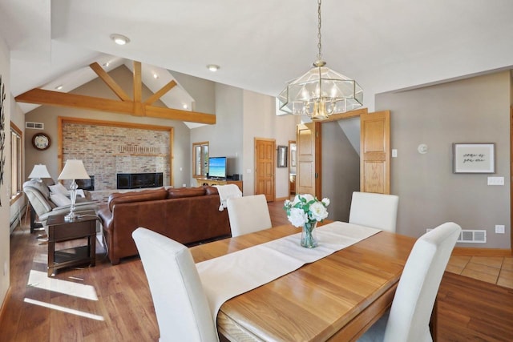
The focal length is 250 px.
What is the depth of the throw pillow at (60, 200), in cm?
433.6
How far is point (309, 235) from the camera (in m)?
1.62
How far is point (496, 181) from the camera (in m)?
3.19
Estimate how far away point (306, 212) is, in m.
1.52
